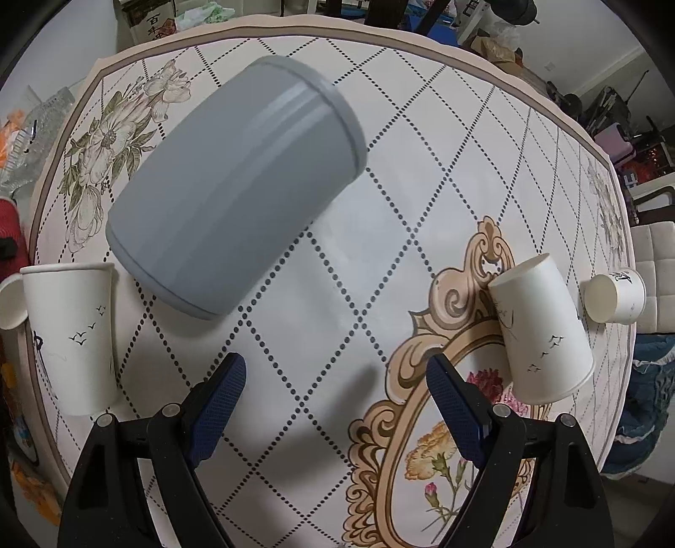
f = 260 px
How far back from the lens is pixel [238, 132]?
Approximately 7.1 centimeters

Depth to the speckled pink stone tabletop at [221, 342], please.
I can't find the speckled pink stone tabletop in this picture.

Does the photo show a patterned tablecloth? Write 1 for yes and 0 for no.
1

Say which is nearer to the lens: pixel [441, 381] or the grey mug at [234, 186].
The grey mug at [234, 186]

